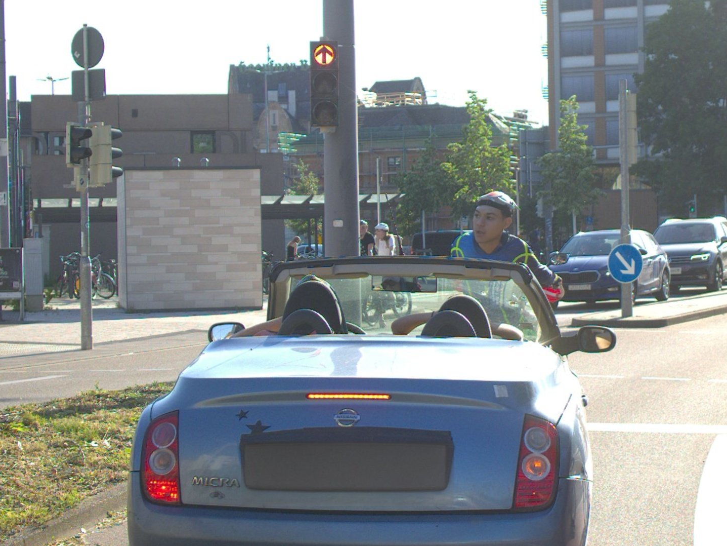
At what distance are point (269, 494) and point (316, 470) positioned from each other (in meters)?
0.35

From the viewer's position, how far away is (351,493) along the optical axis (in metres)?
5.79

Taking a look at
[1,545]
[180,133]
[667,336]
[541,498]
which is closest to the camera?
[541,498]

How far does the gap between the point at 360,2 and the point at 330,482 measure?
1100 centimetres

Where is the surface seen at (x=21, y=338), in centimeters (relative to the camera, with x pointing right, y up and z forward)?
(-525, -99, 2673)

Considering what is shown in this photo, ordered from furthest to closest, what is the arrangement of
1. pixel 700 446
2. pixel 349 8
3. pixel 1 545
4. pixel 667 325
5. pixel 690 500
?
pixel 667 325
pixel 349 8
pixel 700 446
pixel 690 500
pixel 1 545

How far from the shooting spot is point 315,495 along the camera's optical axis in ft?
19.4

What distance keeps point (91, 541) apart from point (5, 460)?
2123 millimetres

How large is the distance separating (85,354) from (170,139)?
162ft

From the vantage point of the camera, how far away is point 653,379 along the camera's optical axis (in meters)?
17.7

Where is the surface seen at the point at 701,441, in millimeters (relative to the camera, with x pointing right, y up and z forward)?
(2488, -1231, 12715)

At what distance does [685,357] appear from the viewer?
20.4 meters

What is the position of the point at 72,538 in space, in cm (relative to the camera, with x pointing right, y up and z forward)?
(-139, -126, 834)

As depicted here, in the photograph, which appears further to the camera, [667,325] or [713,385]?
[667,325]

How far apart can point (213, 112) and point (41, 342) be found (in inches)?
1865

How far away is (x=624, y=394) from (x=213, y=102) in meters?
57.7

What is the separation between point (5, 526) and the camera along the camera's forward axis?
8144 millimetres

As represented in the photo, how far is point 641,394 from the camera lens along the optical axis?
52.2 ft

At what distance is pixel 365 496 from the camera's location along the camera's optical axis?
5.88 metres

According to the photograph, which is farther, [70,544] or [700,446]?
[700,446]

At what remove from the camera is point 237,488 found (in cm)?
584

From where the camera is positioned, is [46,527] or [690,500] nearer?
[46,527]

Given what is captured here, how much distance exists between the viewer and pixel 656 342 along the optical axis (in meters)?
22.9
